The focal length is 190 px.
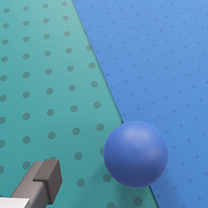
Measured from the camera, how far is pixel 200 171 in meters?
0.183

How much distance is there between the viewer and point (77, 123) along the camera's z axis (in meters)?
0.214

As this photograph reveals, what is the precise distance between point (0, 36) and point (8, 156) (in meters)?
0.155

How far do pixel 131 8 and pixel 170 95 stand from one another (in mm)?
136

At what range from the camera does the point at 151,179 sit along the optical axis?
14.6 cm

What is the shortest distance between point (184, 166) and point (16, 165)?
169 millimetres

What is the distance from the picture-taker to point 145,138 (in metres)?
0.146

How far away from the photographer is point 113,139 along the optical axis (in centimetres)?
15.5

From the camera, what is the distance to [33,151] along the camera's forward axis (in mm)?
208

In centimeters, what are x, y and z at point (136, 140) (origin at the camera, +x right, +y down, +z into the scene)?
(2.5, 2.8, 14.5)

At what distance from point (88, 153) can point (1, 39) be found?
0.185m

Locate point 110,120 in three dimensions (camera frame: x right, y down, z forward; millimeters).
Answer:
(8, 18, 212)

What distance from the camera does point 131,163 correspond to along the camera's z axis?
0.141m

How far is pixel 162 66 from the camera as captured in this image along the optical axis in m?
0.227

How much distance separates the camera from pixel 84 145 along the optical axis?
206 millimetres

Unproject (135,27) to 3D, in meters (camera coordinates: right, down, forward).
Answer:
(0.041, -0.101, 0.251)
